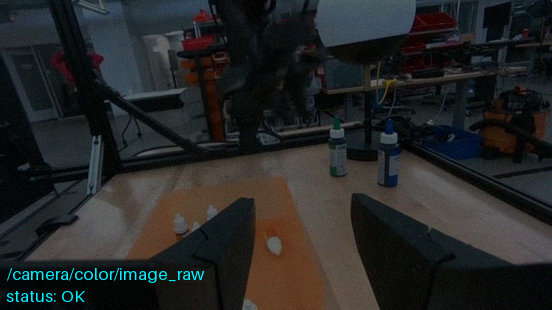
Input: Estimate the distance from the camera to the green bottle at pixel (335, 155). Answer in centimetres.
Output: 54.6
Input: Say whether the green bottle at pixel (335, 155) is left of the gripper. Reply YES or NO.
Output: NO.
